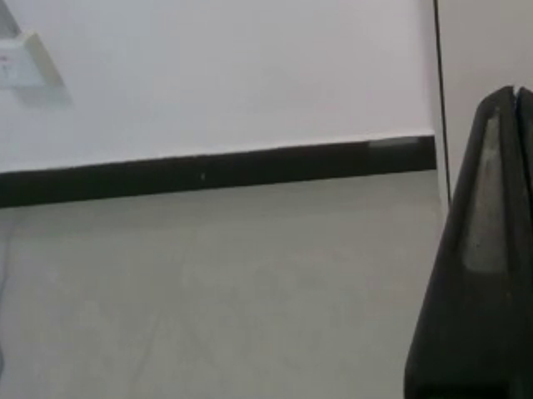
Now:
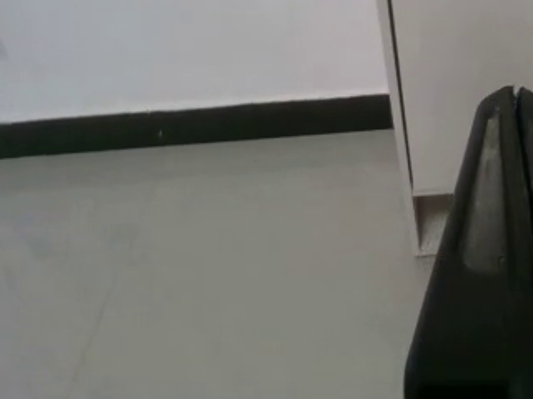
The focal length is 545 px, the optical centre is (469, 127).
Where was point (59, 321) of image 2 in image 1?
[109, 355]
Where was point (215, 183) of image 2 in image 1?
[257, 222]
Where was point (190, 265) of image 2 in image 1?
[235, 299]
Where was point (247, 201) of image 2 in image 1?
[288, 239]
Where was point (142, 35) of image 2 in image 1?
[196, 83]
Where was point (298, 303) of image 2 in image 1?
[341, 334]
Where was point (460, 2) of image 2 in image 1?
[504, 37]
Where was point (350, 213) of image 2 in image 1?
[388, 248]
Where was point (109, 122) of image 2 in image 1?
[158, 165]
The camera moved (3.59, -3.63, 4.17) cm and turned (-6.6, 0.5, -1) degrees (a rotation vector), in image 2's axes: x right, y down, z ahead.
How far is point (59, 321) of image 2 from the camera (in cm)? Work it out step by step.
In image 1: (109, 355)
Lens distortion: too large to triangulate
Estimated depth ≈ 62.2 cm
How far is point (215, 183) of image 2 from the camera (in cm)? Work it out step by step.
In image 1: (257, 222)
Lens distortion: small
Without the rotation = (257, 222) rotated by (6.6, -0.5, 1) degrees = (253, 155)
Parallax in x = 253 - 215 = 38 px
Pixels from centre = 253 - 469 = -216 px
Depth = (focal length × move right - pixels from centre × move ahead) / parallax = (545 × 3.59 - (-216) × 4.17) / 38 = (1956.55 - (-900.72)) / 38 = 2857.27 / 38 = 75.2 cm
